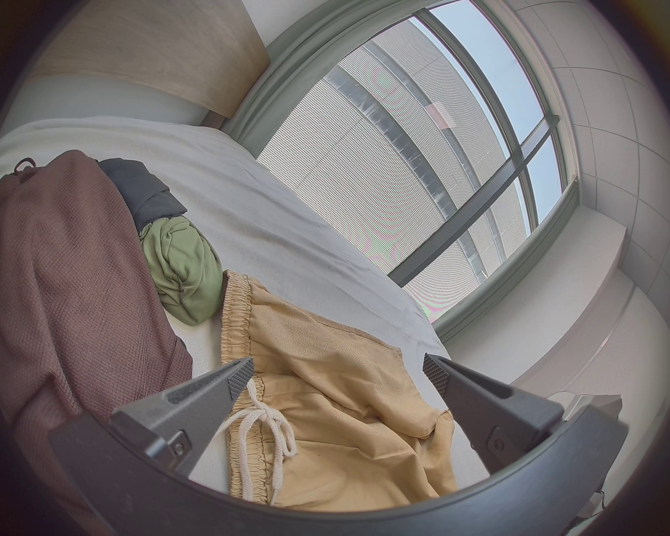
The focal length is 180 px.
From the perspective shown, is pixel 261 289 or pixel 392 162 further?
pixel 392 162

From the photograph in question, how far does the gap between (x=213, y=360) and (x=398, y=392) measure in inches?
12.04

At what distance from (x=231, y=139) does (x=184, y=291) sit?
98.4cm

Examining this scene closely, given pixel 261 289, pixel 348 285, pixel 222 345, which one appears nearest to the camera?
pixel 222 345

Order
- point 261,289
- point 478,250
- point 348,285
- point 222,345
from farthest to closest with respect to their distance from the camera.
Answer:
point 478,250
point 348,285
point 261,289
point 222,345

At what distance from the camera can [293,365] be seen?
163 millimetres

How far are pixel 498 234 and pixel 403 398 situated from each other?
1.756 meters

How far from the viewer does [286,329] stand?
0.584 feet

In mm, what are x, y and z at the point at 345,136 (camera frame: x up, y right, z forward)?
(788, 62, 917)

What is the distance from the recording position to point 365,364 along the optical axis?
213 mm

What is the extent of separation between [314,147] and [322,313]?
3.294 ft

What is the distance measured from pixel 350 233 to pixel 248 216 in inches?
37.31

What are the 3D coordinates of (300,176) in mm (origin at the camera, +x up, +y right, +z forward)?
(576, -210, 1023)

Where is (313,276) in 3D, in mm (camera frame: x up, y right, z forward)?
(-15, -50, 423)

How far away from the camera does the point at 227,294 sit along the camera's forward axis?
0.560ft

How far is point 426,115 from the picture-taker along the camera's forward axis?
827 millimetres

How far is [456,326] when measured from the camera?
60.17 inches

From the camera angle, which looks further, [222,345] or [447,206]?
[447,206]

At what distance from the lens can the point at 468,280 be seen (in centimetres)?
144.4

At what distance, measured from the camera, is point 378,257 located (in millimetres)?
1392

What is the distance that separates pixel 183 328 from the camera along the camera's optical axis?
0.474ft

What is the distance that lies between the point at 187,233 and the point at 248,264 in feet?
0.391
